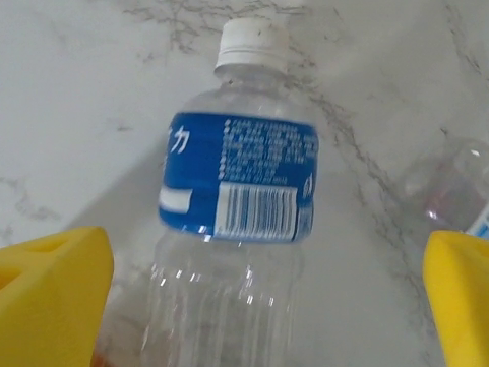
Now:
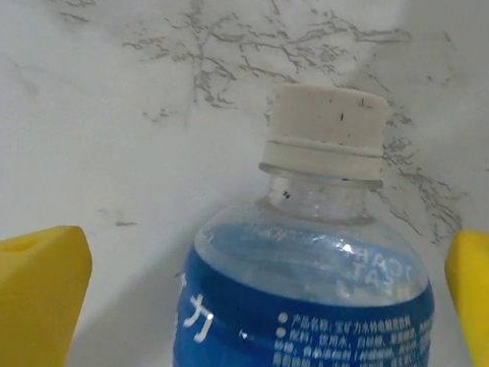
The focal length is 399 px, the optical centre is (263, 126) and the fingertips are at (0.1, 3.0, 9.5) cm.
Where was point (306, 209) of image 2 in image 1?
[242, 86]
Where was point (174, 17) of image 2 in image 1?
out of view
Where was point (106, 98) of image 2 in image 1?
[112, 45]
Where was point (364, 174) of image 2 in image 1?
[274, 65]
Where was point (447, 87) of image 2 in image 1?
[338, 44]
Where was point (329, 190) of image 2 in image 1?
[255, 78]
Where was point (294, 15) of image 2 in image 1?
out of view
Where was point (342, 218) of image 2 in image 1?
[262, 90]
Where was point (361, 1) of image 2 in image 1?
out of view
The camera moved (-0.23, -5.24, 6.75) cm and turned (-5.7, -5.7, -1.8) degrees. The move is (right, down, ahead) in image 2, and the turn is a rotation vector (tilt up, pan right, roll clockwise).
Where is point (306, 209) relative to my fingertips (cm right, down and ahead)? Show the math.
Match in image 1: (242, 86)
Lens distortion: small
With the camera's turn undone = (242, 86) rotated by (5.7, 5.7, 1.8) degrees = (284, 45)
Disparity in y = 45 - 209 = -164 px
Pixels from centre = 45 - 126 = -81 px
Depth = (focal length * move down - pixels from centre * move ahead) / disparity = (399 * (-5.24) - (-81) * 6.75) / (-164) = (-2090.76 - (-546.75)) / (-164) = -1544.01 / (-164) = 9.4 cm
Right of the camera = (x - centre x) * depth / focal length = (306 - 263) * 9.4 / 399 = 1.0 cm
Down from the camera = (y - centre y) * depth / focal length = (209 - 126) * 9.4 / 399 = 2.0 cm
From the fingertips = (right, down, depth) - fingertips = (1.0, 2.0, 9.4) - (0.1, 3.0, 9.5) = (0.9, -1.0, -0.1) cm
Would the fingertips close on that exact spot? yes
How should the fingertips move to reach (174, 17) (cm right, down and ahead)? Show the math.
Match in image 1: out of view, so can't triangulate
Depth by eye: about 13.2 cm
Right of the camera = (x - centre x) * depth / focal length = (174 - 263) * 13.2 / 399 = -2.9 cm
Down from the camera = (y - centre y) * depth / focal length = (17 - 126) * 13.2 / 399 = -3.6 cm
From the fingertips = (right, down, depth) - fingertips = (-2.9, -3.6, 13.2) - (0.1, 3.0, 9.5) = (-3.0, -6.6, 3.7) cm
Would the fingertips close on that exact spot? no
